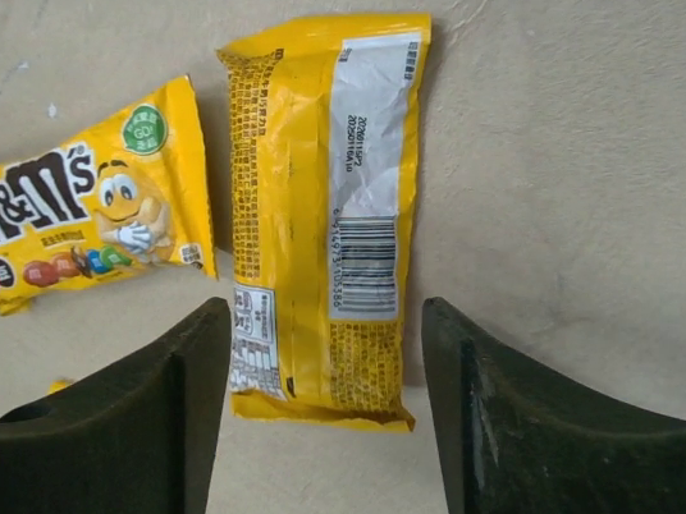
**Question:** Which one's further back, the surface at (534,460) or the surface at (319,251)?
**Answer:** the surface at (319,251)

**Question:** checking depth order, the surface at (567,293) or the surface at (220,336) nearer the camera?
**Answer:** the surface at (220,336)

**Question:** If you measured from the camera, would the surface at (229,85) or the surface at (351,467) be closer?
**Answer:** the surface at (229,85)

